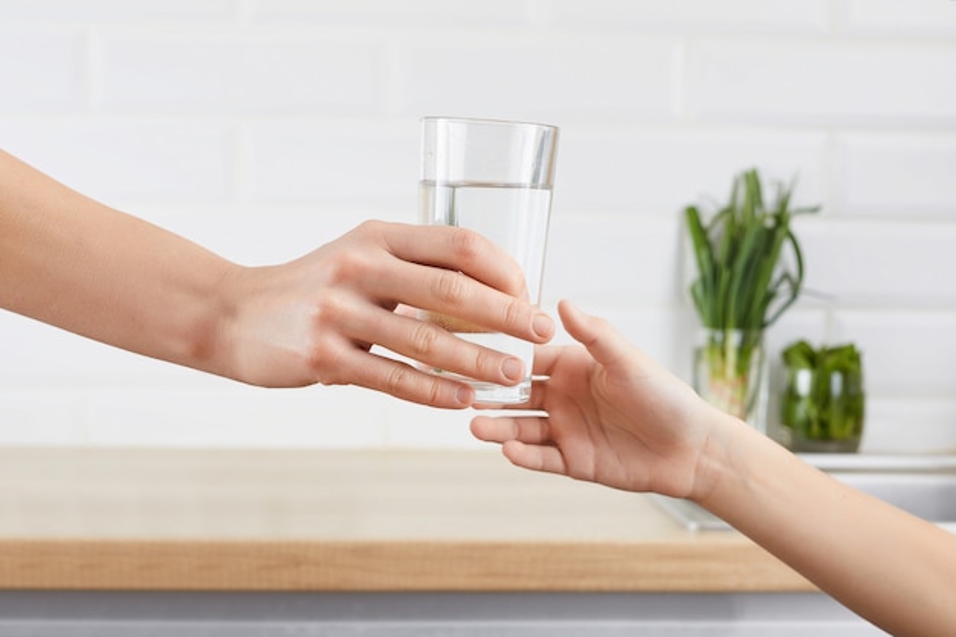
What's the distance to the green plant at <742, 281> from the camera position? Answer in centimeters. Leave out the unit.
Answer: 156.4
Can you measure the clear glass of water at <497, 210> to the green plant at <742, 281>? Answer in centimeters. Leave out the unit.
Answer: 68.8
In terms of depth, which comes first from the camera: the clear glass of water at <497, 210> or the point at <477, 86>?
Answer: clear glass of water at <497, 210>
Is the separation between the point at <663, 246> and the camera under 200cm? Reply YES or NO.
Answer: YES
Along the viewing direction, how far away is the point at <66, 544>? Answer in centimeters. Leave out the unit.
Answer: 118.7
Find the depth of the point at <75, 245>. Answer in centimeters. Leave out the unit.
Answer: 103.8
